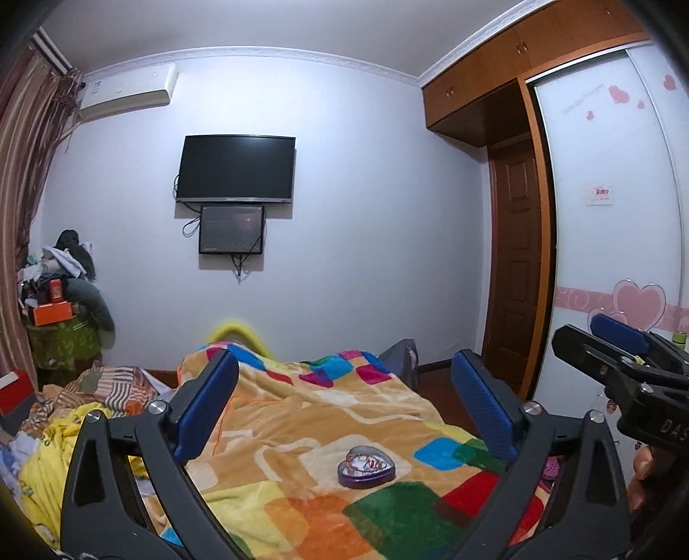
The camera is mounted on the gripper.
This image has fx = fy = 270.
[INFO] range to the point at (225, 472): 0.36m
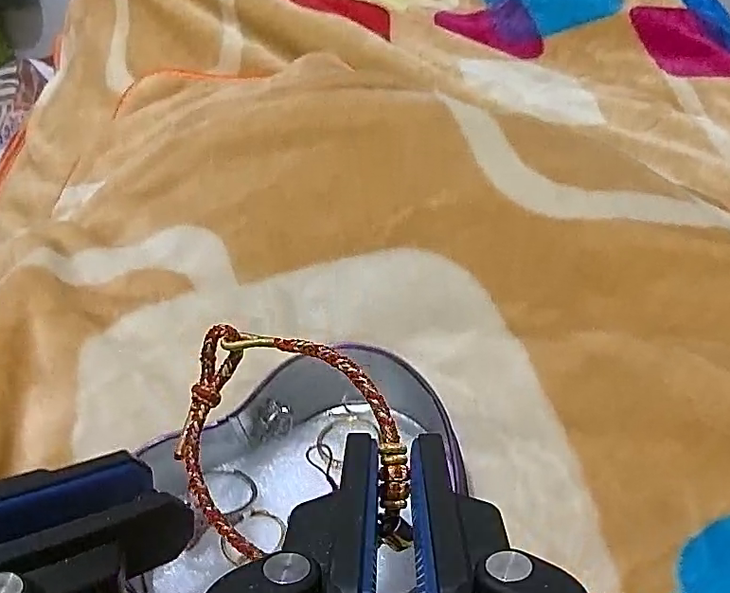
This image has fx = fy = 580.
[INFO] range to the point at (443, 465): 0.11m
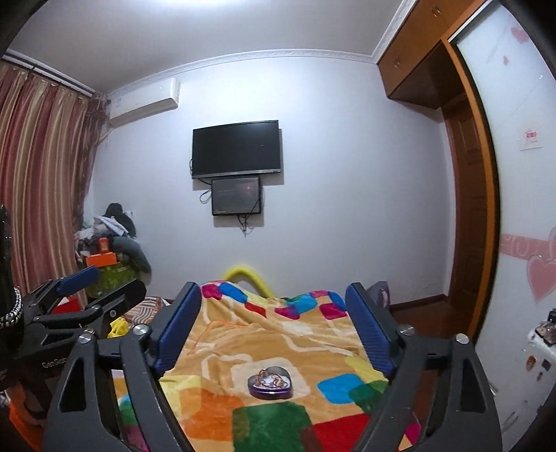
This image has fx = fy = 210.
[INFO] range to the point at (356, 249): 1.69m
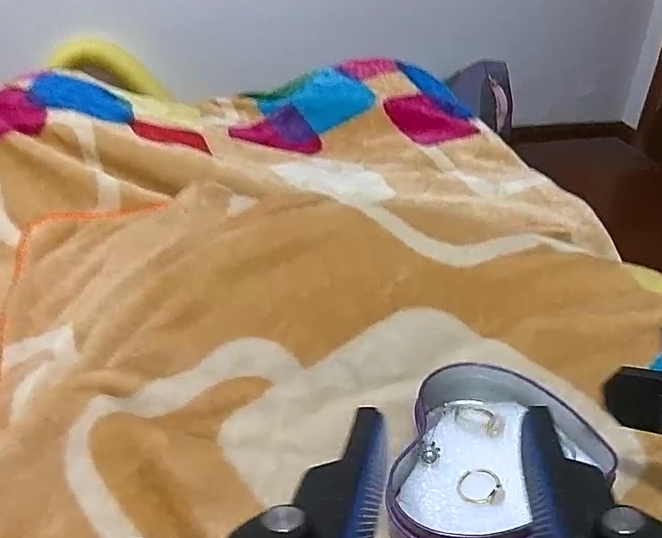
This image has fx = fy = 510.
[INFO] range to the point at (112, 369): 0.27m
